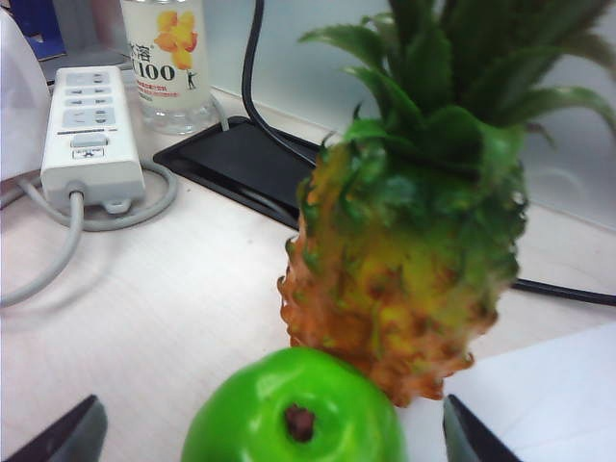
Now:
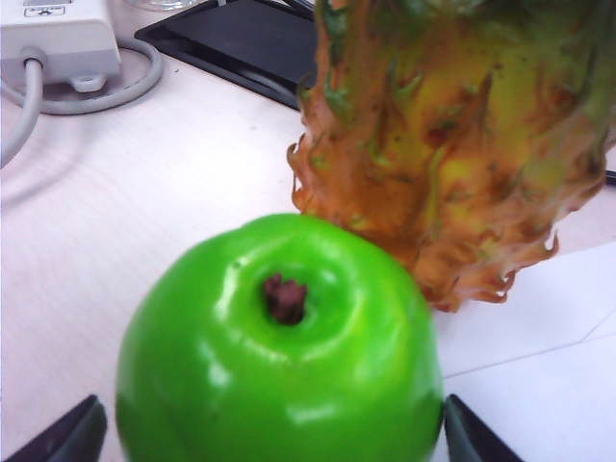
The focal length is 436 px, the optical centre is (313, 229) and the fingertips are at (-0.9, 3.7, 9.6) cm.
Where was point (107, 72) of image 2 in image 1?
[133, 197]
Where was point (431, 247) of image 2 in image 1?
[379, 363]
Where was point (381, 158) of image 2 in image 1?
[341, 302]
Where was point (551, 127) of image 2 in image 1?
[446, 291]
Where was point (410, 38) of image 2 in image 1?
[355, 233]
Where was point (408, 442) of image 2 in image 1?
out of view
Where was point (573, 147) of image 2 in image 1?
[464, 301]
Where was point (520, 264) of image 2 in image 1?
[447, 373]
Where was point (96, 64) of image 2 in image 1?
[125, 191]
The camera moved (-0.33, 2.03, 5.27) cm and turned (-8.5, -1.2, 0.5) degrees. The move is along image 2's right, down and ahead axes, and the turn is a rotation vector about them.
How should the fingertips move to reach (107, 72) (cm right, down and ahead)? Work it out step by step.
Match in image 1: (133, 197)
Lens distortion: small
With the camera's turn undone = (133, 197) rotated by (8.5, 1.2, -0.5) degrees = (139, 133)
Disparity in y = 133 - 72 = 61 px
Pixels from centre = 133 - 229 = -96 px
Depth = (focal length · move down - pixels from centre · move ahead) / disparity = (436 · 2.03 - (-96) · 5.27) / 61 = (885.08 - (-505.92)) / 61 = 1391 / 61 = 22.8 cm
Right of the camera = (x - centre x) · depth / focal length = (107 - 313) · 22.8 / 436 = -10.8 cm
Down from the camera = (y - centre y) · depth / focal length = (72 - 229) · 22.8 / 436 = -8.2 cm
From the fingertips = (right, down, depth) - fingertips = (-10.8, -8.2, 22.8) - (-0.9, 3.7, 9.6) = (-9.9, -11.9, 13.2) cm
Between the fingers? no
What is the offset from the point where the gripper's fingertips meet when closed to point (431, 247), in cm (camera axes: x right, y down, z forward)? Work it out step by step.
Match in image 1: (379, 363)
Lens distortion: small
With the camera's turn undone = (379, 363) rotated by (8.5, 1.2, -0.5) degrees = (387, 295)
Disparity in y = 295 - 247 = 48 px
Pixels from centre = 295 - 229 = 66 px
Depth = (focal length · move down - pixels from centre · move ahead) / disparity = (436 · 2.03 - 66 · 5.27) / 48 = (885.08 - 347.82) / 48 = 537.26 / 48 = 11.2 cm
Right of the camera = (x - centre x) · depth / focal length = (431 - 313) · 11.2 / 436 = 3.0 cm
Down from the camera = (y - centre y) · depth / focal length = (247 - 229) · 11.2 / 436 = 0.5 cm
From the fingertips = (right, down, depth) - fingertips = (3.0, 0.5, 11.2) - (-0.9, 3.7, 9.6) = (3.9, -3.2, 1.6) cm
Between the fingers? no
